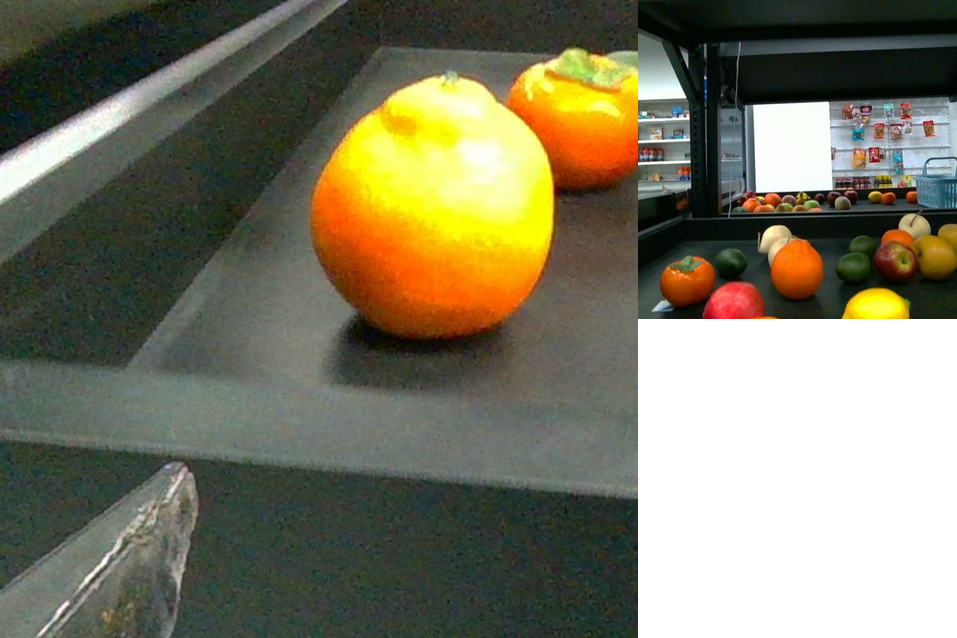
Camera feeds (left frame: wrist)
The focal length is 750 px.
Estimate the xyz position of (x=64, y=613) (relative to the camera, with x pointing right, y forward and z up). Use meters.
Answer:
(-0.024, 0.075, -0.028)

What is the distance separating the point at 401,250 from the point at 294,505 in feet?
0.41

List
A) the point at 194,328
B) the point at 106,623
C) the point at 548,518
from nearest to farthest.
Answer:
1. the point at 106,623
2. the point at 548,518
3. the point at 194,328

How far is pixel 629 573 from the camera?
137mm

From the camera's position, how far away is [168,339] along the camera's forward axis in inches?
12.02

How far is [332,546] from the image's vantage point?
0.491 feet

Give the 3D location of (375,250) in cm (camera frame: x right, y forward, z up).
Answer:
(2.0, 25.5, 2.3)

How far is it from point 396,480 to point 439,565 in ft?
0.07

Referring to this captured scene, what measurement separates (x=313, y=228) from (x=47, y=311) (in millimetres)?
97

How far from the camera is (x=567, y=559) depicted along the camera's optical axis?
0.14m

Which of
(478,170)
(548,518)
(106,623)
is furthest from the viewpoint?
(478,170)

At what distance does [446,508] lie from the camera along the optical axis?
0.462ft

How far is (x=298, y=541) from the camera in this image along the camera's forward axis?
0.494 feet

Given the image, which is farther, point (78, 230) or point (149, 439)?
point (78, 230)

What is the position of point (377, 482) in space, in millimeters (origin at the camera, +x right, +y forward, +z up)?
(11, 141, -31)

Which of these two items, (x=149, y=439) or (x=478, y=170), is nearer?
(x=149, y=439)

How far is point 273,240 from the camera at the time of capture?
380 mm

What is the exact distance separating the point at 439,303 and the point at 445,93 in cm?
7.1

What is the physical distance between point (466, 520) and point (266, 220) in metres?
0.28

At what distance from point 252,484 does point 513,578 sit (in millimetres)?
55

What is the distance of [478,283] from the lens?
25.7cm

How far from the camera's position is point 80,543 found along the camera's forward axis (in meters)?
0.08

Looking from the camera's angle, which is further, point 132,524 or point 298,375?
point 298,375
